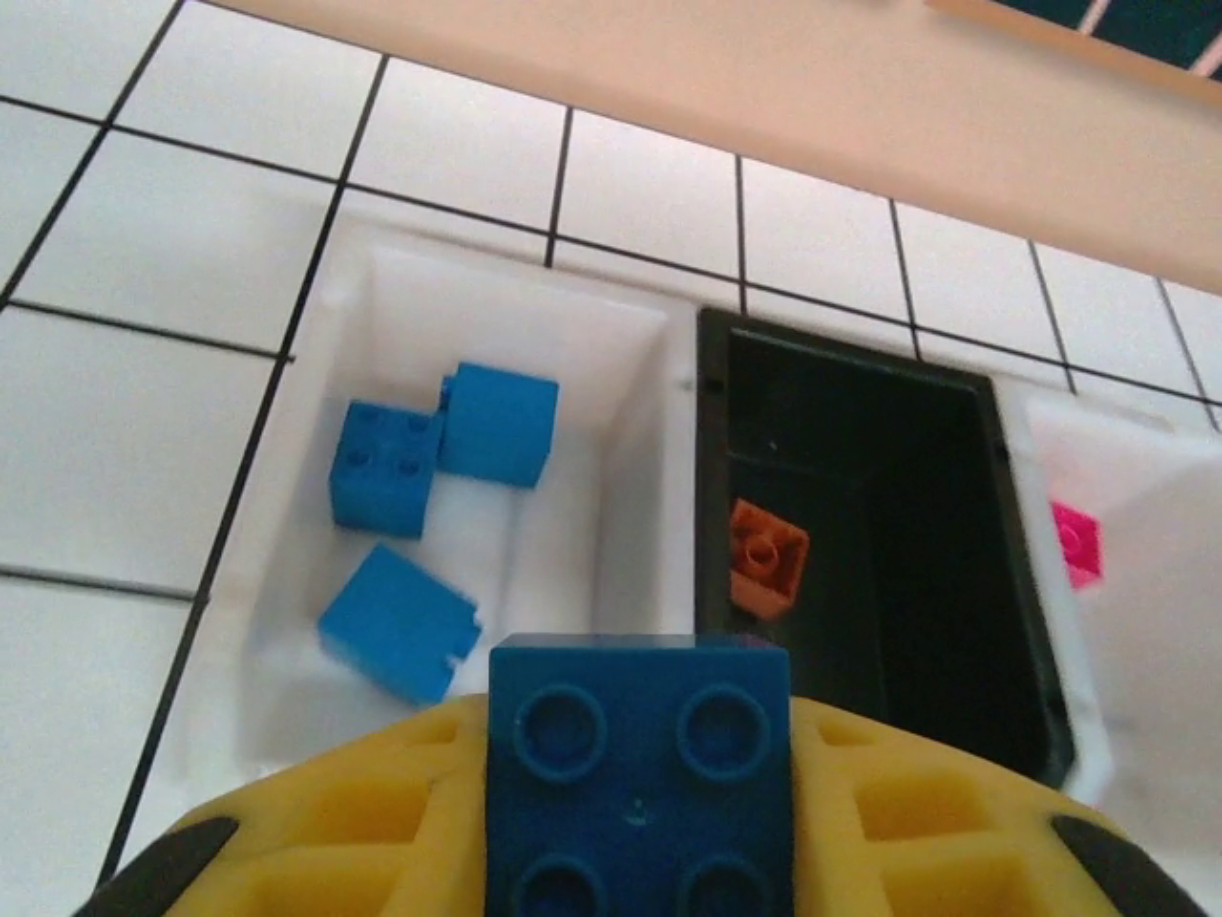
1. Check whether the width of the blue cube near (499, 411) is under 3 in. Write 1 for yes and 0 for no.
1
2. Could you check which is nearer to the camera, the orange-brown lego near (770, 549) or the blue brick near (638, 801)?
the blue brick
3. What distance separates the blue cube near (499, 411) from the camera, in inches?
The blue cube near (499, 411) sits about 10.8 in away.
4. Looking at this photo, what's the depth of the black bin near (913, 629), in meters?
0.291 m from the camera.
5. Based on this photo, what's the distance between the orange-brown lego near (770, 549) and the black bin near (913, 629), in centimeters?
Straight line: 6.5 cm.
